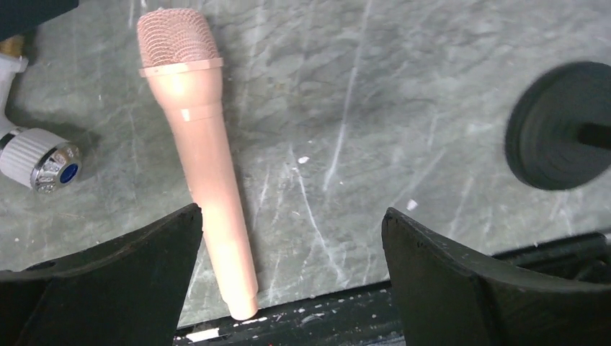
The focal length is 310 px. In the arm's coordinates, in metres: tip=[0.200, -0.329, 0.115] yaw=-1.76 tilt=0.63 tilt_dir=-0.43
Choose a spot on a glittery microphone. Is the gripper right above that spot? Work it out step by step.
Glittery microphone: pixel (179, 52)
Where the gripper would land: (275, 160)
Error right in the image ~ -0.057 m
Error up in the image ~ 0.075 m
Image right, in the arm's axes = (cos(yaw), sin(yaw)) = (cos(-1.76), sin(-1.76)) = (-0.188, -0.982)
Image up, in the arm's axes = (-sin(yaw), cos(yaw)) = (0.982, -0.188)
Move = error right * image right + error up * image up = -0.057 * (-0.188, -0.982) + 0.075 * (0.982, -0.188) = (0.084, 0.042) m
New position = tip + move = (0.200, -0.329) + (0.084, 0.042) = (0.284, -0.287) m
Length of the move = sqrt(0.084**2 + 0.042**2) = 0.094 m
Lined up (within 0.02 m)? 0.094 >= 0.02, so no
